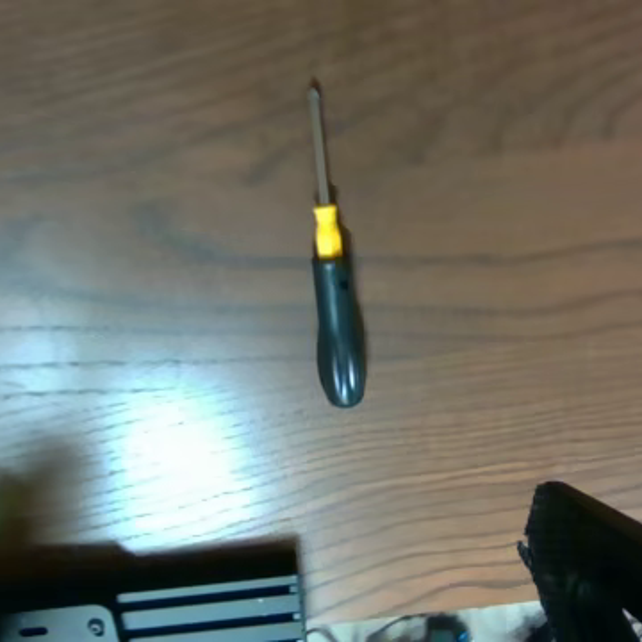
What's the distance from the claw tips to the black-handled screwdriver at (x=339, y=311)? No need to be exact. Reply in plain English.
I'd put it at 7 inches.
